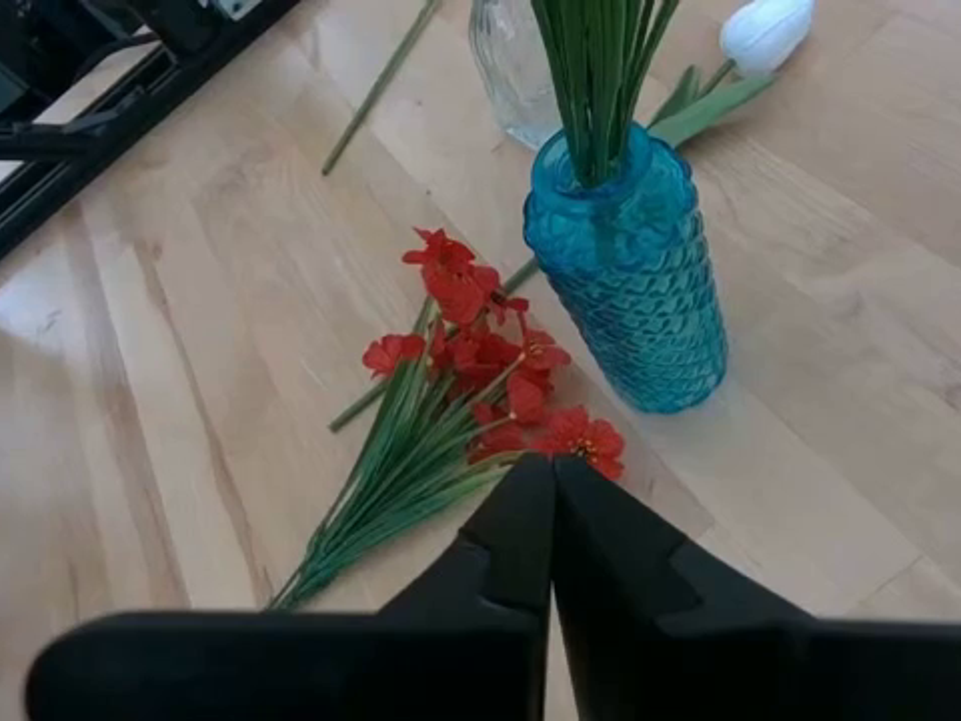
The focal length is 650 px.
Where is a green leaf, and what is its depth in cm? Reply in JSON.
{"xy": [705, 111], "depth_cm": 32.5}
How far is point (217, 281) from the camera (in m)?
0.445
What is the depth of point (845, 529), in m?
0.238
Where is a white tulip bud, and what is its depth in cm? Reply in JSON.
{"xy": [755, 43], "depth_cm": 32.1}
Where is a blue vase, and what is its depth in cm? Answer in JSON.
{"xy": [617, 231], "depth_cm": 18.6}
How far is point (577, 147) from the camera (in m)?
0.176
